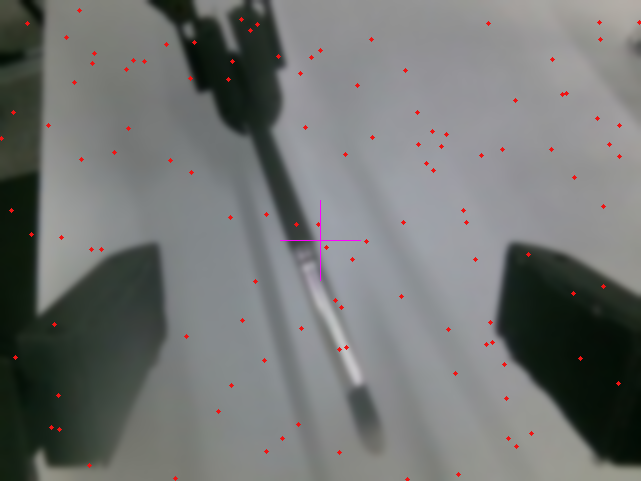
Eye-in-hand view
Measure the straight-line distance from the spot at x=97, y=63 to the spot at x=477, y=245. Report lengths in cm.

23.5 cm

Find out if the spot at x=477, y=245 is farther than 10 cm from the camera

yes

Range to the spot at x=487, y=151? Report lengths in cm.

20.9 cm

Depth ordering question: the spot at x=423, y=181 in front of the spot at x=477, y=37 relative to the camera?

yes

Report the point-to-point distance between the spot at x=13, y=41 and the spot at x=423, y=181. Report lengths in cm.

156.2 cm

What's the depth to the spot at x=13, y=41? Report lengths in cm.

126.5 cm

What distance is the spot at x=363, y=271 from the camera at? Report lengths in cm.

19.0 cm

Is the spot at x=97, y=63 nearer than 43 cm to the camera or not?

yes

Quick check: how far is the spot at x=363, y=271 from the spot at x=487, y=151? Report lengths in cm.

8.4 cm

